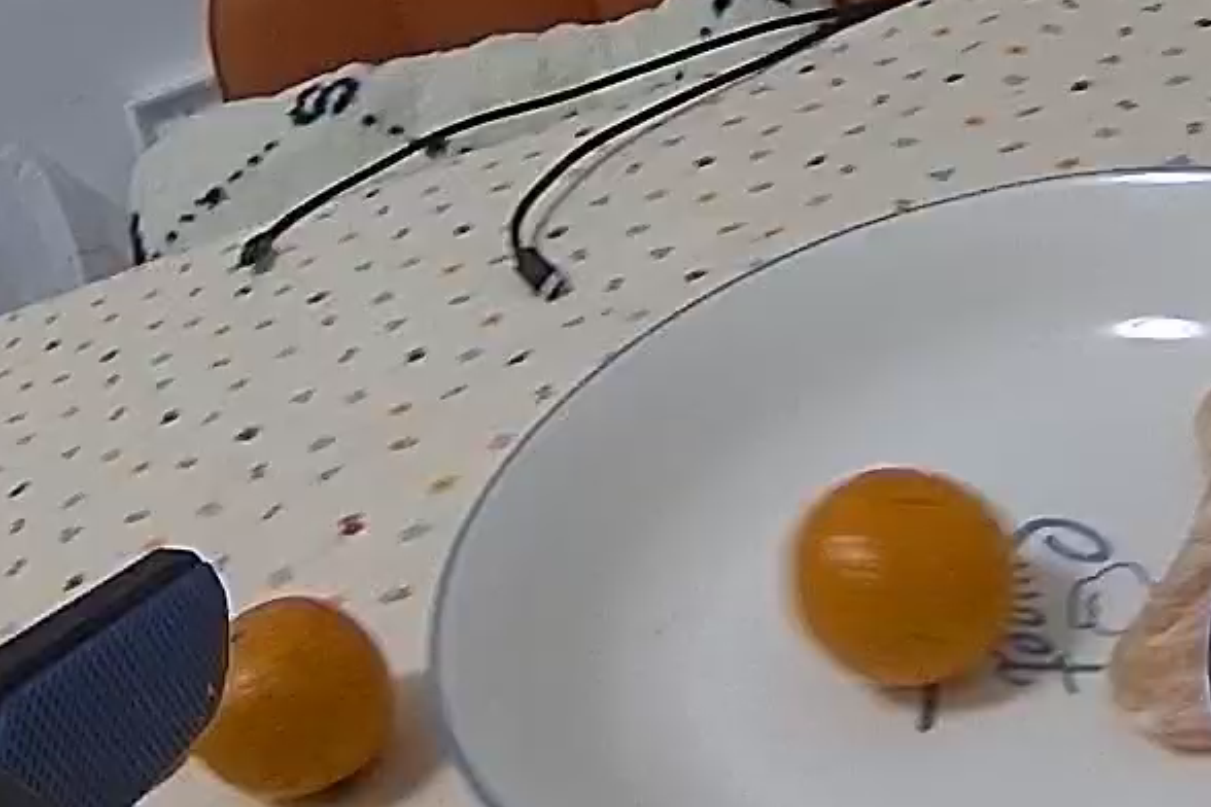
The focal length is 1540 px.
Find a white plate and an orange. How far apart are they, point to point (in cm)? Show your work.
White plate: pixel (639, 703), depth ≈ 27.1 cm
Orange: pixel (901, 563), depth ≈ 25.0 cm
Difference in the image plane ≈ 5.5 cm
Depth difference = 27.1 − 25.0 = 2.1 cm
Straight-line distance = √(difference in the image plane² + depth difference²) = √(5.5² + 2.1²) = 5.9 cm
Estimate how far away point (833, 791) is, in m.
0.246
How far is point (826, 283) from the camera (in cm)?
34.5
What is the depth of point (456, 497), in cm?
37.6
